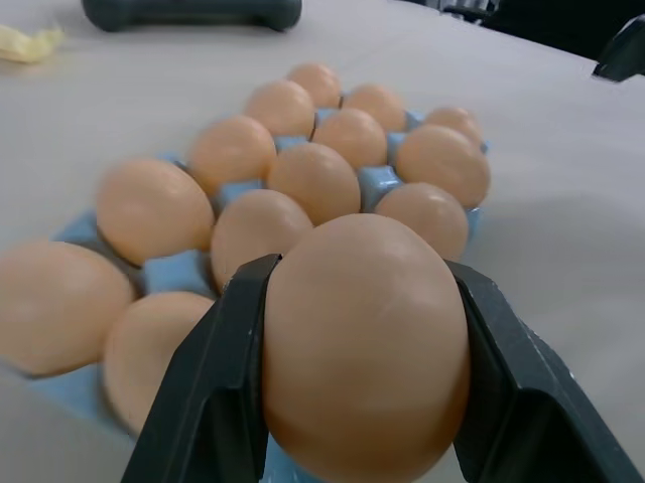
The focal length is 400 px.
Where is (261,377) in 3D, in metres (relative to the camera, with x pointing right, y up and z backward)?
(-0.010, -0.023, -0.066)

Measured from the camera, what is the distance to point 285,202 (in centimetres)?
14.5

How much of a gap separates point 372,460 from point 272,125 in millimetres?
182

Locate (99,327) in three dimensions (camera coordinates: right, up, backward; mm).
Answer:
(-67, -26, -119)

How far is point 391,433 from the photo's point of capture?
0.062 meters

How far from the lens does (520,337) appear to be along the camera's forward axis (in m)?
0.064

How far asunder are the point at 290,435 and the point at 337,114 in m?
0.170

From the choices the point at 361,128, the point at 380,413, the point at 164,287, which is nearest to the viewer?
the point at 380,413

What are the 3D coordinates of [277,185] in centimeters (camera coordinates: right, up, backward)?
(-1.8, 2.4, -16.5)

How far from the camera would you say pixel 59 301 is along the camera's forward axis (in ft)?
0.374

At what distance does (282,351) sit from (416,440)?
25 mm

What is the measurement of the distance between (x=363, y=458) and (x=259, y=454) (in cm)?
1.7

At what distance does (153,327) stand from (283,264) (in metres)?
0.051

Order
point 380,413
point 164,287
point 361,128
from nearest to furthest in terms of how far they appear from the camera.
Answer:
point 380,413
point 164,287
point 361,128

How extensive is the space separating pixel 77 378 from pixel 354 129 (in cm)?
15.2

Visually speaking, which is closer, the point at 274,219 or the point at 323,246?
the point at 323,246

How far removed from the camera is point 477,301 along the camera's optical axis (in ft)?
0.233

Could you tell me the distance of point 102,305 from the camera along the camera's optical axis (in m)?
0.122

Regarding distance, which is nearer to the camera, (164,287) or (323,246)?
(323,246)

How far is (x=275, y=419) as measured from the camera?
66 mm

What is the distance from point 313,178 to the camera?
0.162m

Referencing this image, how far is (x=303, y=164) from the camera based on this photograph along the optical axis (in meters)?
0.164
